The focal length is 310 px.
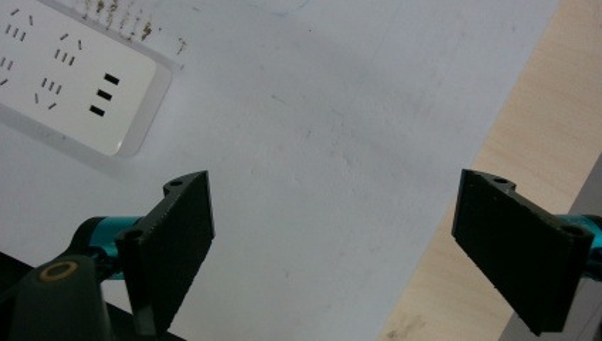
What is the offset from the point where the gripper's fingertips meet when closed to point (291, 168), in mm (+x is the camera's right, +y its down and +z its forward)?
(-17, -8, 161)

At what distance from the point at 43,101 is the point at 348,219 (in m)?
0.268

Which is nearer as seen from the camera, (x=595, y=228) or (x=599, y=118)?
(x=595, y=228)

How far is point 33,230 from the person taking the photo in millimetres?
278

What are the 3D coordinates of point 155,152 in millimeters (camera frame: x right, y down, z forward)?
(-129, -15, 273)

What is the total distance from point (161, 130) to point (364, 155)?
7.12 inches

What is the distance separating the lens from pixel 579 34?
27.7 centimetres

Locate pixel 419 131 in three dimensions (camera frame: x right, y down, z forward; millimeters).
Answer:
(105, -34, 272)

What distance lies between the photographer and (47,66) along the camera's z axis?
0.241 meters

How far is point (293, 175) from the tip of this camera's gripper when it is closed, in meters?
0.163

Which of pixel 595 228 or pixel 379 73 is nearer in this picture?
pixel 595 228

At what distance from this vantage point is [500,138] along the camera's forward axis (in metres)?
0.281

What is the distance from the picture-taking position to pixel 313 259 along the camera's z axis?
10.98 inches

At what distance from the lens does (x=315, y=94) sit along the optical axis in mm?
270

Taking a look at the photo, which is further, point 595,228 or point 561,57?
point 561,57

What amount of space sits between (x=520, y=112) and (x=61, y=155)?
417 millimetres

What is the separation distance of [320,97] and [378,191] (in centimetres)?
9.7

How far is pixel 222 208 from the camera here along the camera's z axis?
10.87 inches

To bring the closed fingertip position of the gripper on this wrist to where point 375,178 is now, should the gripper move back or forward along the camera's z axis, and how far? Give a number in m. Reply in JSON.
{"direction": "forward", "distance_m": 0.162}

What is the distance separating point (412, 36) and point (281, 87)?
122mm

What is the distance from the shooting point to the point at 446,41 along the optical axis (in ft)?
0.877

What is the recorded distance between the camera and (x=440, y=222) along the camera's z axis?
282 millimetres

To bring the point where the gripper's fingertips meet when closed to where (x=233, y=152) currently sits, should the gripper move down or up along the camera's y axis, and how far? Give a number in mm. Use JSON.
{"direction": "up", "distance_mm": 22}

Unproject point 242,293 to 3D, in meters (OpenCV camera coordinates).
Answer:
(-0.053, 0.113, 0.281)

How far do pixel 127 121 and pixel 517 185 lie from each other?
1.131 ft
